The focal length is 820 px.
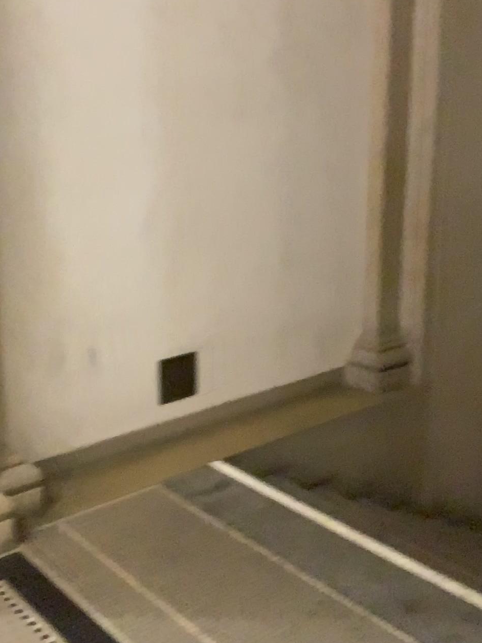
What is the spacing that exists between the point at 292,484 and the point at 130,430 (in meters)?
0.78

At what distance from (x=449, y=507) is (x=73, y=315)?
8.86 feet

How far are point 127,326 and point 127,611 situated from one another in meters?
1.29

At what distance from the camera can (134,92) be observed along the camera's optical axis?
3244 mm

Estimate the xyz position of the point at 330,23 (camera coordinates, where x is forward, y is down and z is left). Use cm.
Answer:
(386, -142, -43)

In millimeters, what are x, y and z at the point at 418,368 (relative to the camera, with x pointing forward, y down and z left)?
(4429, 251, -944)

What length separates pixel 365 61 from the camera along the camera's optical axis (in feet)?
13.3

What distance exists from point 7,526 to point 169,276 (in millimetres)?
1233

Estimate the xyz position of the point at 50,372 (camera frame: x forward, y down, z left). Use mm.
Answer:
(3260, 204, 757)

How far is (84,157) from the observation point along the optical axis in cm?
316

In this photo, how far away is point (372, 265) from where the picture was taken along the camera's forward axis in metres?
4.35

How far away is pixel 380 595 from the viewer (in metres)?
2.58

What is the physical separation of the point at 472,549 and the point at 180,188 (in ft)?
6.92

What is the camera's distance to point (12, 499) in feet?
9.83

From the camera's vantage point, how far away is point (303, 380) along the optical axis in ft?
14.0

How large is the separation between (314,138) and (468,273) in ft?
4.13

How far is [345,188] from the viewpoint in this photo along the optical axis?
4.17m

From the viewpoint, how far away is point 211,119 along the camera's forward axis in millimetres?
3526
